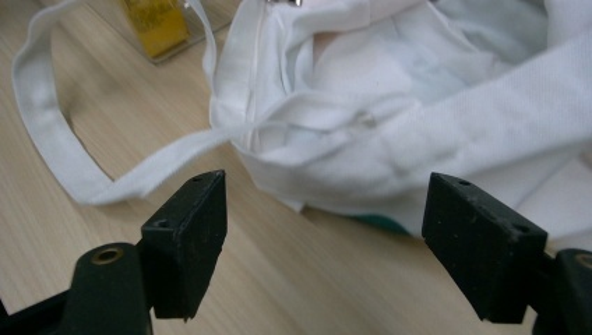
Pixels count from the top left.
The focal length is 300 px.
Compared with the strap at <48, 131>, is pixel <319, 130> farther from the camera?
No.
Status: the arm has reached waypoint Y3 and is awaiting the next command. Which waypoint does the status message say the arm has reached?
The arm has reached waypoint Y3.
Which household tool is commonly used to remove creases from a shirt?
A clothes iron.
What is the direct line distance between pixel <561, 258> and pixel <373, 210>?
3.7 inches.
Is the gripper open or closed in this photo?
The gripper is open, with its two jaws spread well apart.
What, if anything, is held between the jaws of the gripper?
Nothing is being held.
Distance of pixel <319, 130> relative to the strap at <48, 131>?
7.6 inches.
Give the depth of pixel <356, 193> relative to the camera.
5.4 inches.
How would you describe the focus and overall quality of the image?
The image is somewhat soft and grainy, though the main shapes remain clear.
